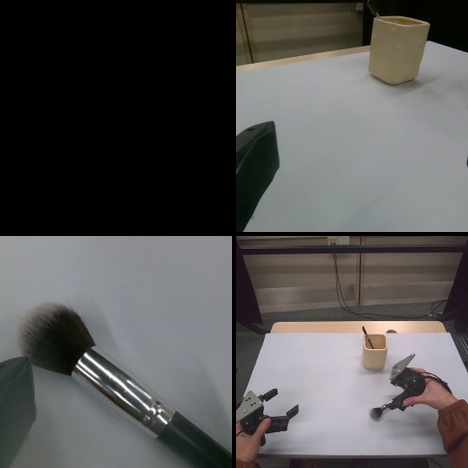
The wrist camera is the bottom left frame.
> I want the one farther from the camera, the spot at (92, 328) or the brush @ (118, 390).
The spot at (92, 328)
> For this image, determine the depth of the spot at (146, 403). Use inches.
About 5.2 in
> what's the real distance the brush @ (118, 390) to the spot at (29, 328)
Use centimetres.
About 5.2 cm
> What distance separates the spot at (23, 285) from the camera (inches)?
About 6.8 in
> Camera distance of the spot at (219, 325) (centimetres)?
About 15.5 cm
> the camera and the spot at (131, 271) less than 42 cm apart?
Yes
